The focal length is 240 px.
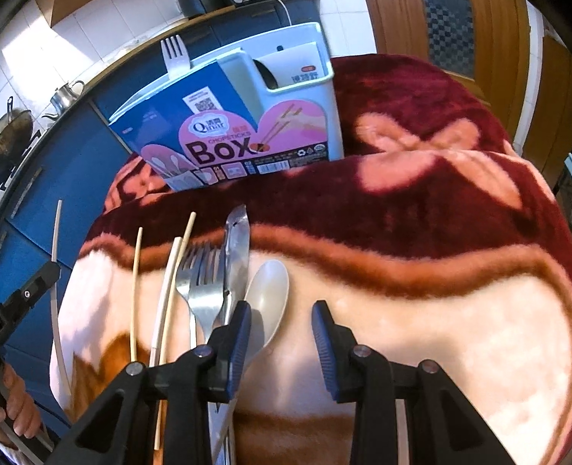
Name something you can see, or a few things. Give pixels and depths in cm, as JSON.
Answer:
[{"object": "white spoon", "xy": [269, 289], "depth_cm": 13.0}, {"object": "utensil box", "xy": [240, 129], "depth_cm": 15.6}, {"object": "knife", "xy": [236, 251], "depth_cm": 15.8}]

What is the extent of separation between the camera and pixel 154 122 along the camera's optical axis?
144mm

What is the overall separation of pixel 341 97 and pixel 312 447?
32.3 centimetres

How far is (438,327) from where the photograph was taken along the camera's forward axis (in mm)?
95

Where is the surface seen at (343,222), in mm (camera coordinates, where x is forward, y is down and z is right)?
(148, -7, 37)

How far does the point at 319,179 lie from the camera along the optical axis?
17.5cm

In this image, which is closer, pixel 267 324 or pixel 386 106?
pixel 267 324

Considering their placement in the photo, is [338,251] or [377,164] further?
[377,164]

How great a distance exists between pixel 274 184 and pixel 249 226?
0.04m

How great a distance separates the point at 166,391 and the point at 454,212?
0.598 feet

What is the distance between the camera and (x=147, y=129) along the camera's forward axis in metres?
0.15

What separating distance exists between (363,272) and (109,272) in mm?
244

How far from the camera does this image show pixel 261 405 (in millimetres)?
99

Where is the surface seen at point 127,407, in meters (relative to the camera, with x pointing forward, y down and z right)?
(0.042, 0.051, -0.047)

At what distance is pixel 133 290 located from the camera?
6.67 inches

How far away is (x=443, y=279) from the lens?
0.11m

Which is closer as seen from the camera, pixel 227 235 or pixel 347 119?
pixel 227 235

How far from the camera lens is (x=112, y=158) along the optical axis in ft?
1.63
